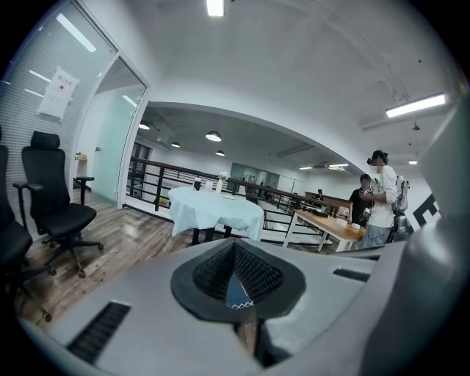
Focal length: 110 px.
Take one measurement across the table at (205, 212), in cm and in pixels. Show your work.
Actual size ≈ 79.1 cm
Endpoints: (168, 210), (263, 216)
Size in the image = sqrt((263 - 168)^2 + (216 - 210)^2) = 95 px
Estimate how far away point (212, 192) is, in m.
1.428
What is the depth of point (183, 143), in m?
5.621
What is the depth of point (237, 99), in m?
1.686
